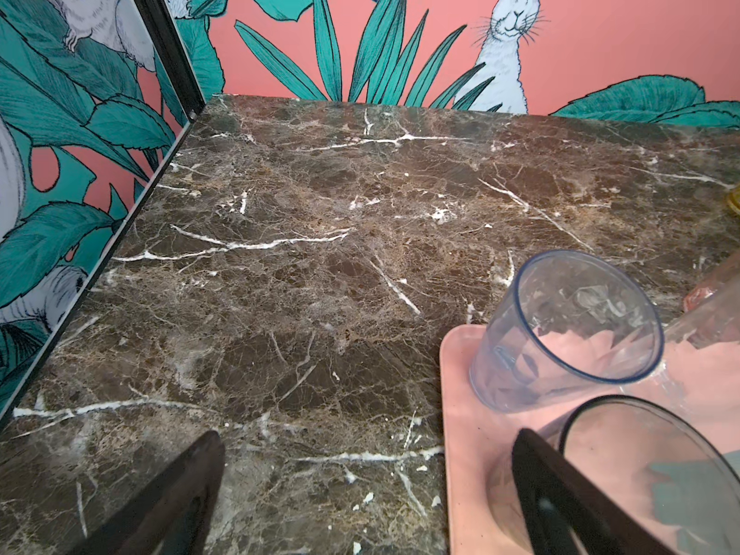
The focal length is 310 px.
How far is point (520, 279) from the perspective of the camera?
19.9cm

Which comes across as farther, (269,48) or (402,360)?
(269,48)

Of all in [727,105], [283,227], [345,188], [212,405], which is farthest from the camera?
[727,105]

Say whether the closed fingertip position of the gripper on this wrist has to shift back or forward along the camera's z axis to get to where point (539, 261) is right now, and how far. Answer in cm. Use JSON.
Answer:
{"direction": "forward", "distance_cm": 11.4}

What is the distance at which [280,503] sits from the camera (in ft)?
0.834

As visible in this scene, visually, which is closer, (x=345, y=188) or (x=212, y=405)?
(x=212, y=405)

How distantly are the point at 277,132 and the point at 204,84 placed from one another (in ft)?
0.641

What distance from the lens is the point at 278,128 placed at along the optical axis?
506 mm

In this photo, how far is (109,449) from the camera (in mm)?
268

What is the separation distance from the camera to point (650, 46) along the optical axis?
473mm

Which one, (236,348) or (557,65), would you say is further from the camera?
(557,65)

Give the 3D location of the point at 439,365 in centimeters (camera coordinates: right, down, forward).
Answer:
(6.9, 8.1, 31.5)

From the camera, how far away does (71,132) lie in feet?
1.193

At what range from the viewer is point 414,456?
0.900 feet

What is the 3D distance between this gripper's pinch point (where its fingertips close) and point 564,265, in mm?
189

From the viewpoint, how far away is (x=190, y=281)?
0.355 metres

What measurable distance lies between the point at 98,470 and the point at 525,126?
67.9 cm

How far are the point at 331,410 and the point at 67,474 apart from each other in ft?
0.723

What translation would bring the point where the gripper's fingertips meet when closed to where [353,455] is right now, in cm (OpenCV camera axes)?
(-1.2, 9.5, 17.7)

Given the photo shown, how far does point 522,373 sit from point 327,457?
17.3cm

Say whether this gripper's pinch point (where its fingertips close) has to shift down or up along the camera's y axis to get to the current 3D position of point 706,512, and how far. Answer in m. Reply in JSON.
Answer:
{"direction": "down", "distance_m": 0.054}

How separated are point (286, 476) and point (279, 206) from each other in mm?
293

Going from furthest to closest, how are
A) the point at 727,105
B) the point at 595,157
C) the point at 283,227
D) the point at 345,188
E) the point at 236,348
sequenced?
the point at 727,105 → the point at 595,157 → the point at 345,188 → the point at 283,227 → the point at 236,348

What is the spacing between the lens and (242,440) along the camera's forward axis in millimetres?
276

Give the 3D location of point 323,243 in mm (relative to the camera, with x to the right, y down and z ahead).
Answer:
(-59, -40, 388)

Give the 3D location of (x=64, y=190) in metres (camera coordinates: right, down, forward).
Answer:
(-0.365, -0.097, 0.362)

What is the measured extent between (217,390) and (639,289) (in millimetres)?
339
